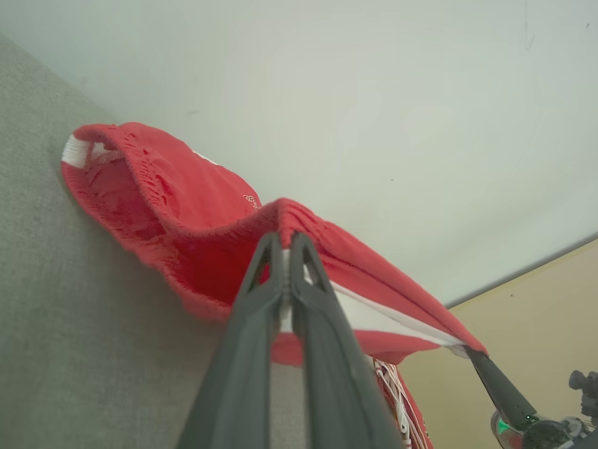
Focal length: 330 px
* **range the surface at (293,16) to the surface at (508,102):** 12.9 inches
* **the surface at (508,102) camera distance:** 18.6 inches
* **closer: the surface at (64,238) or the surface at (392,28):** the surface at (64,238)
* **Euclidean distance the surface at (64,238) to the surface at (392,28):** 14.8 inches
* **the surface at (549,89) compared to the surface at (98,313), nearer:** the surface at (98,313)
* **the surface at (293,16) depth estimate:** 13.3 inches
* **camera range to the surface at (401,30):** 14.6 inches
